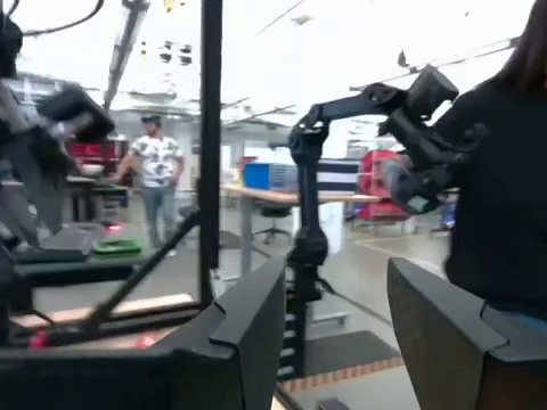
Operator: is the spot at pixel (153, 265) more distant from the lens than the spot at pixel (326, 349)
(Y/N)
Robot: N.
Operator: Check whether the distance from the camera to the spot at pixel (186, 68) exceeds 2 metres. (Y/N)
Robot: Y.
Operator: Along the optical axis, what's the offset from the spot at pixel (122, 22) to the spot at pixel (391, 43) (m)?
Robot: ~1.07 metres.
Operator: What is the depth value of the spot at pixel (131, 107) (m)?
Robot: ~4.87 metres.
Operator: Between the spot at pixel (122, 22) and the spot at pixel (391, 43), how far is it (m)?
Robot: ~3.05 metres.
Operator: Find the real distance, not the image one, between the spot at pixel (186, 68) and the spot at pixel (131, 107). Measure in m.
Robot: ~0.86 metres.
